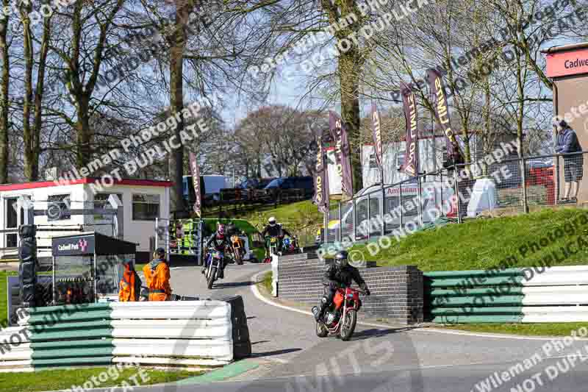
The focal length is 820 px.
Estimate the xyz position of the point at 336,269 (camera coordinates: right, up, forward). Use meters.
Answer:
(0.75, -1.31, 14.62)

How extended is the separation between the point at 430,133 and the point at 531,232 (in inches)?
871

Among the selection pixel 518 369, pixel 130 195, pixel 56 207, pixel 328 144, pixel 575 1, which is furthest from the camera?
pixel 328 144

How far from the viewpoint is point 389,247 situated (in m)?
20.4

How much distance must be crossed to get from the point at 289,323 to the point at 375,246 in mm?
5150

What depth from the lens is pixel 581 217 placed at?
17297mm

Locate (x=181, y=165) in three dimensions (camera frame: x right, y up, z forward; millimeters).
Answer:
(-5810, 1590, 42375)

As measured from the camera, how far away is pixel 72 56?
3766cm

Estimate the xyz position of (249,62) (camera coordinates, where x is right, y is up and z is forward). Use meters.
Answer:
(-1.74, 5.22, 32.28)

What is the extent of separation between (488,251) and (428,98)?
1392 cm

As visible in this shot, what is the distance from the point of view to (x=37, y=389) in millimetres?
12227

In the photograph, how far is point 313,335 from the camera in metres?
14.9

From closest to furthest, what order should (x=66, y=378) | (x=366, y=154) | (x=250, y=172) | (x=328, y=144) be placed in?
(x=66, y=378)
(x=366, y=154)
(x=328, y=144)
(x=250, y=172)

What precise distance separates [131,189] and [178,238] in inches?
165

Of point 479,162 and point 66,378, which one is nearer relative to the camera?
point 66,378

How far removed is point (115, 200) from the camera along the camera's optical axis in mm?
18547

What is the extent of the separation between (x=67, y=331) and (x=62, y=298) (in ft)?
12.4

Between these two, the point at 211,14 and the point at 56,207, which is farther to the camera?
the point at 211,14

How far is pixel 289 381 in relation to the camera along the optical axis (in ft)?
35.5

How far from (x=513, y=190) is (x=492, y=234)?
1.45 m

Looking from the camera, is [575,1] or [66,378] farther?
[575,1]

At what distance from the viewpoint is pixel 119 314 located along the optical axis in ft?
44.7

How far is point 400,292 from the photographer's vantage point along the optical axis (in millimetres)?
15391
